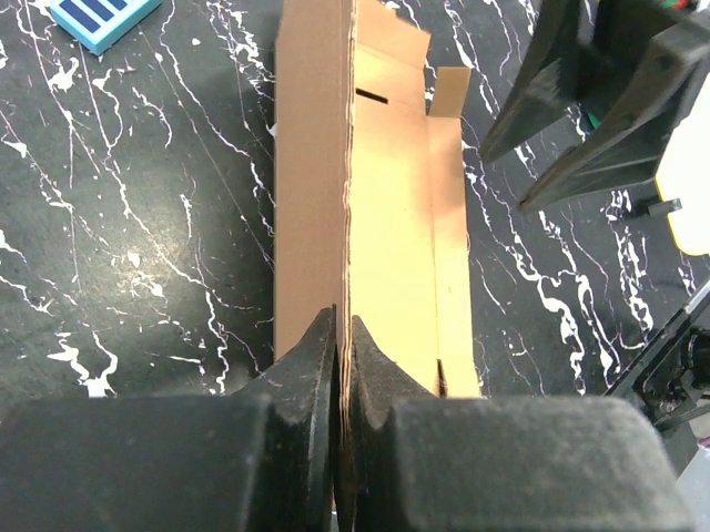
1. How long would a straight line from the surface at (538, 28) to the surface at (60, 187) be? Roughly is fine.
That's roughly 30 centimeters.
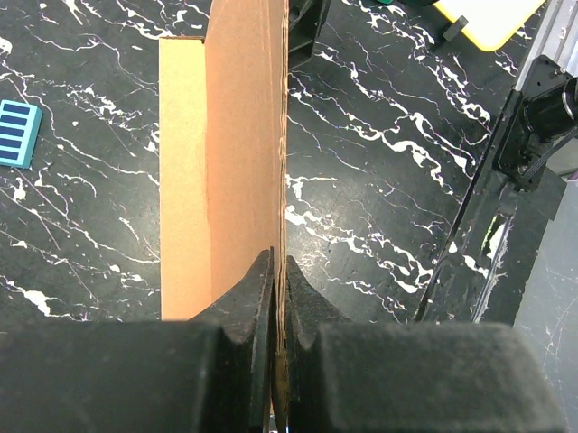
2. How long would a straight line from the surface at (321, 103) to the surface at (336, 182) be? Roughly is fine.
That's roughly 10 centimeters.
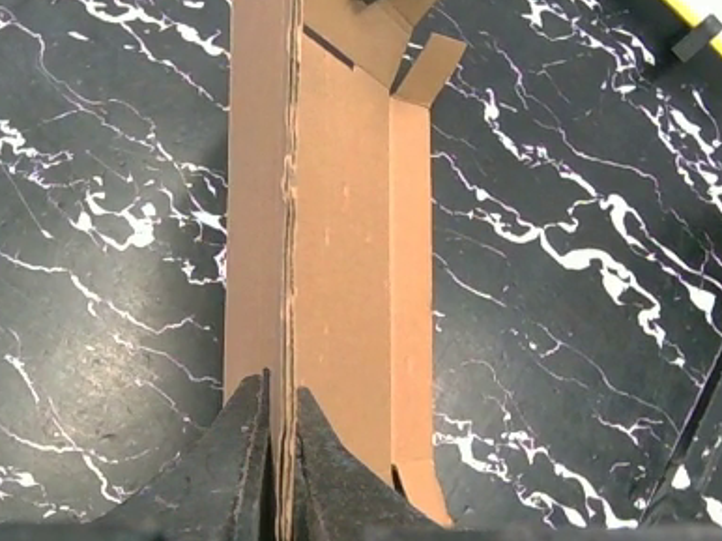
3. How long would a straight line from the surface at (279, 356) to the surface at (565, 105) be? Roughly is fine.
That's roughly 40 centimeters.
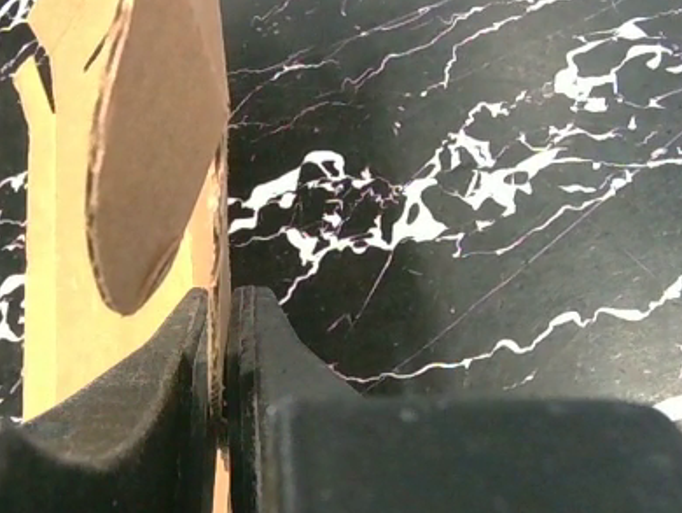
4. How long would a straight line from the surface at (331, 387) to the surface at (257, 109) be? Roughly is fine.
That's roughly 26 centimeters.
